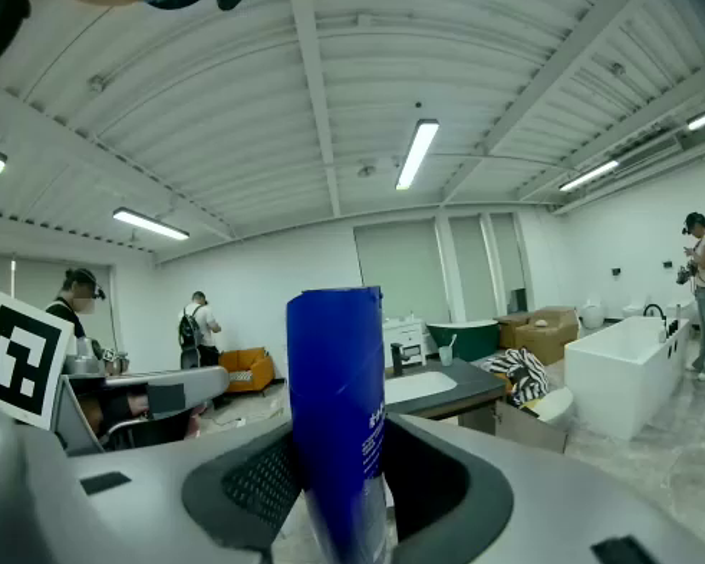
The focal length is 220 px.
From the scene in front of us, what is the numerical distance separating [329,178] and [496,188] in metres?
3.024

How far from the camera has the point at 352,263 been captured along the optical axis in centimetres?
367.2

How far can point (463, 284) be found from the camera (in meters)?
3.654

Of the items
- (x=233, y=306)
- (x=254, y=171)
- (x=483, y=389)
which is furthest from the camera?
(x=233, y=306)

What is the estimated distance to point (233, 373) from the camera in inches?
112.78

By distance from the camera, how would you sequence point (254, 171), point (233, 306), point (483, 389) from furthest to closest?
1. point (233, 306)
2. point (254, 171)
3. point (483, 389)

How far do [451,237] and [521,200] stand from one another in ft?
5.391

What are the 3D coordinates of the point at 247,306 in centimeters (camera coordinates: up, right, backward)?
(-38.8, -180.1, -348.1)

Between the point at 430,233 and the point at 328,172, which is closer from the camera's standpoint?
the point at 328,172

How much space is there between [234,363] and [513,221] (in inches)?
232.12

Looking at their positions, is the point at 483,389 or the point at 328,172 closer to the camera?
the point at 483,389

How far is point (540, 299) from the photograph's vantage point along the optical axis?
345.5 centimetres

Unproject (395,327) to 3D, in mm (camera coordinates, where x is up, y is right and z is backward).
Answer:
(-656, 625, -3030)

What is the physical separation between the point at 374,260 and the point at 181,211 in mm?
2923

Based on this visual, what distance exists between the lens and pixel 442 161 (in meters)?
2.612

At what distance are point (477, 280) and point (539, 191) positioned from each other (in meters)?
2.184

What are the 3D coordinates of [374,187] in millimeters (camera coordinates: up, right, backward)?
(1416, 317, -3138)

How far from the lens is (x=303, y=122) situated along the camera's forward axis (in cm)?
173.1

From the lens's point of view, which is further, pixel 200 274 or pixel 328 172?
pixel 200 274

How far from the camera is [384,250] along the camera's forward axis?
3.737 m

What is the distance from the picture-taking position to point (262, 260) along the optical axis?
3.595m

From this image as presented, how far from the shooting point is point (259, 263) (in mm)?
3586

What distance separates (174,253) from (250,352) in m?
2.433
